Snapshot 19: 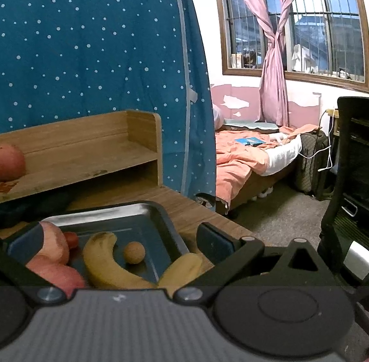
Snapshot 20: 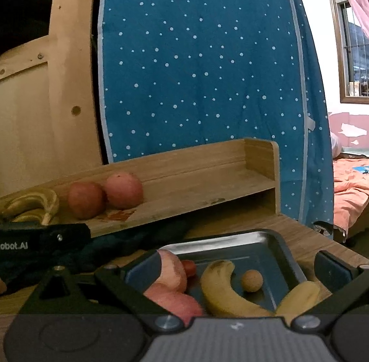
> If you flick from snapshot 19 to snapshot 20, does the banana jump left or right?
right
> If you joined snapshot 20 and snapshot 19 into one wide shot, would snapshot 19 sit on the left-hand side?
no
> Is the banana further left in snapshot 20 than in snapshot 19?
no
